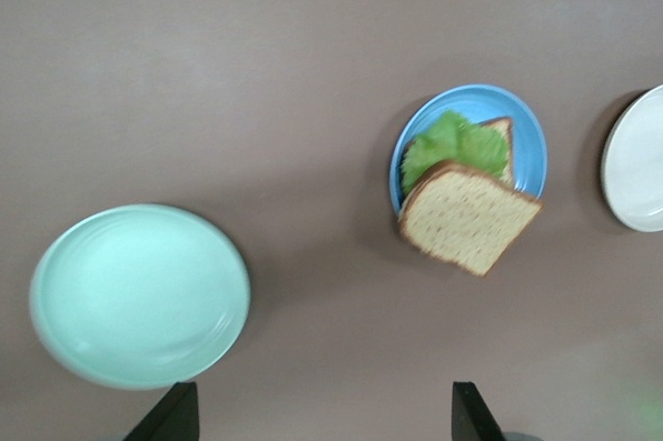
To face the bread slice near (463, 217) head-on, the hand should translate 128 millimeters to the right and 47 millimeters up.
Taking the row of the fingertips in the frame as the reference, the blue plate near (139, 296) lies above it.
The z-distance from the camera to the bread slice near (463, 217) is 468 millimeters.
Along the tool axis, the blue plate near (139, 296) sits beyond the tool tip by 286 millimeters.
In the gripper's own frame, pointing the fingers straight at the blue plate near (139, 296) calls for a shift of 217 millimeters to the left and 35 millimeters down.
